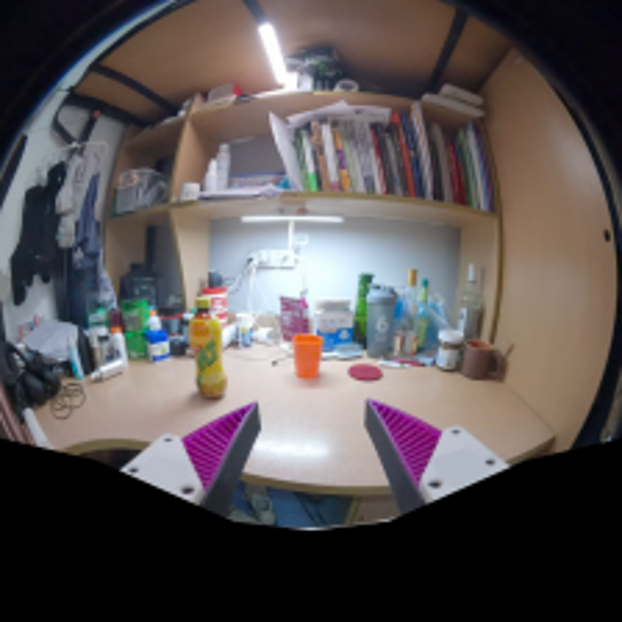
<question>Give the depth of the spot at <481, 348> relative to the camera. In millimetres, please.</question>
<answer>Maybe 579 mm.</answer>
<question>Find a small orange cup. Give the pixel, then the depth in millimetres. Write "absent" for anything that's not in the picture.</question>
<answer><306, 354>, 566 mm</answer>
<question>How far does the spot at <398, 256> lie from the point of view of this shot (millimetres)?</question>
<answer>967 mm.</answer>
